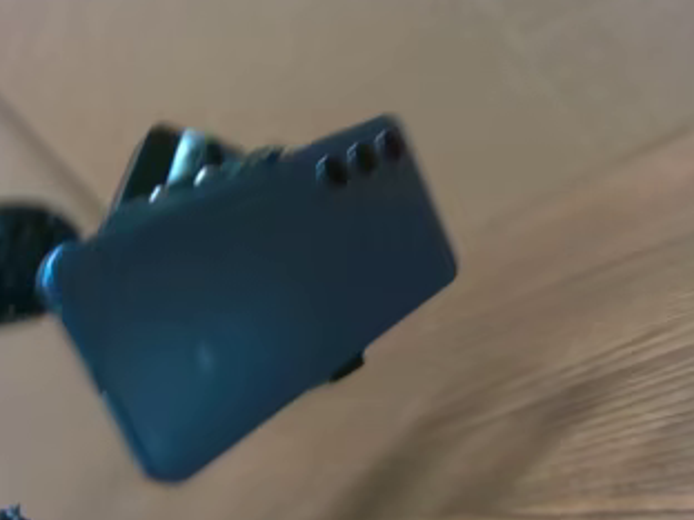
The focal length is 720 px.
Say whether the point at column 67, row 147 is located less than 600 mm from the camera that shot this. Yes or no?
No
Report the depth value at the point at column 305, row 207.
256 mm
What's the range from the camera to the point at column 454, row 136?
717 mm
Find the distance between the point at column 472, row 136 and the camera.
706 mm
